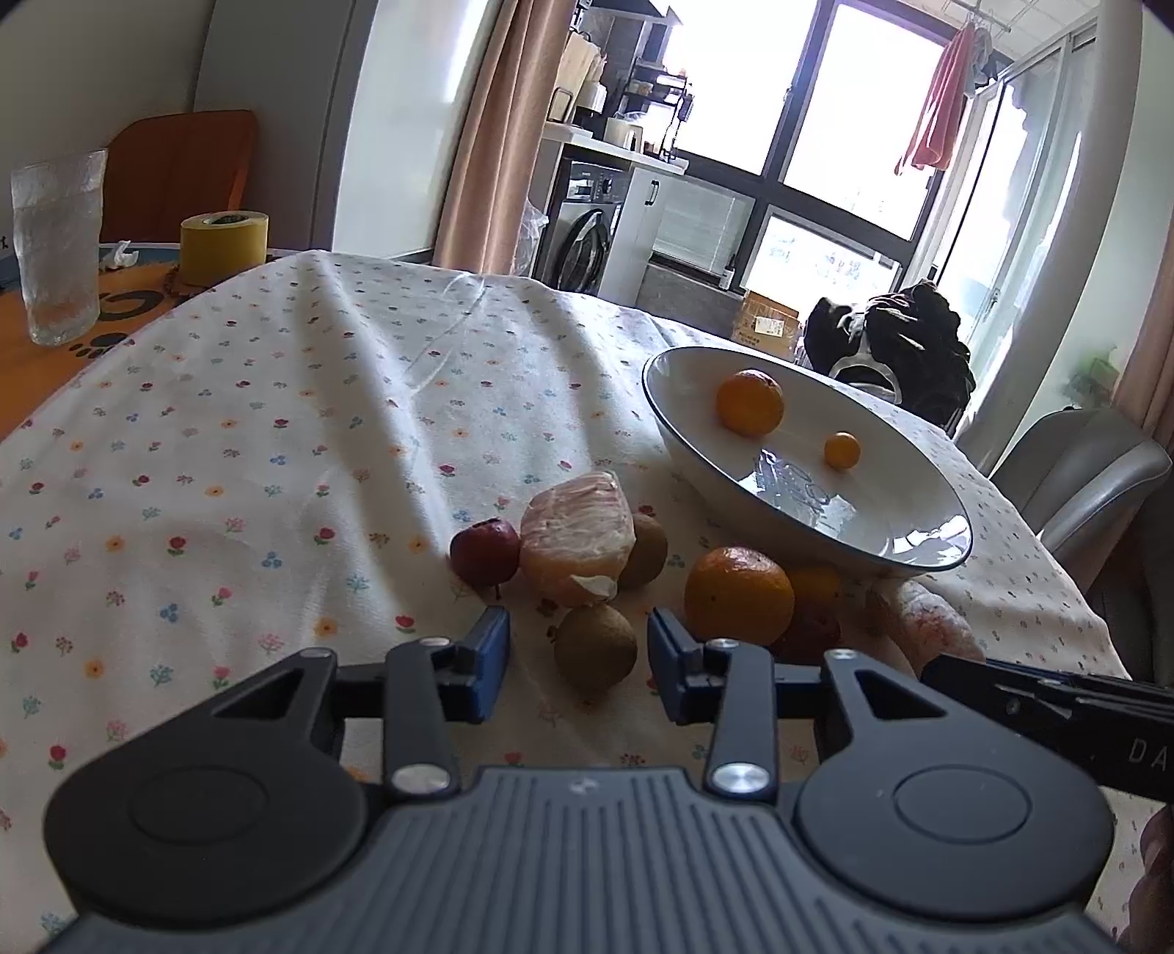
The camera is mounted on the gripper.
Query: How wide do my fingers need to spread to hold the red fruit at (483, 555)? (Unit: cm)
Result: Looks like 2.3 centimetres.
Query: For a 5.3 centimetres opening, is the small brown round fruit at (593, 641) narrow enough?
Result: Yes
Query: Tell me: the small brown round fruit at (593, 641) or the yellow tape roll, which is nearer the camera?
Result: That's the small brown round fruit.
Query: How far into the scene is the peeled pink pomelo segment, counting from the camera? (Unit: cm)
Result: Close to 17.6 centimetres.
